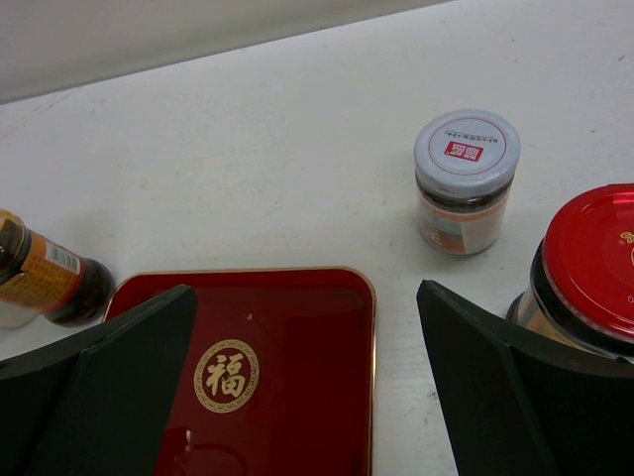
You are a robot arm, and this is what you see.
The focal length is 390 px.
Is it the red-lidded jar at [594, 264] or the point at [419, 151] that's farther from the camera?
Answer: point at [419, 151]
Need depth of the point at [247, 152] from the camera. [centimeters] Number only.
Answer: 41.9
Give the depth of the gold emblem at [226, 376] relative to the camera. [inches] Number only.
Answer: 12.0
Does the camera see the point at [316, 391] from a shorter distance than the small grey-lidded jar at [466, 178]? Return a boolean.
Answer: false
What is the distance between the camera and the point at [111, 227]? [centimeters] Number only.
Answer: 42.1
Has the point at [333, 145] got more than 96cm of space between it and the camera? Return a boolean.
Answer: false
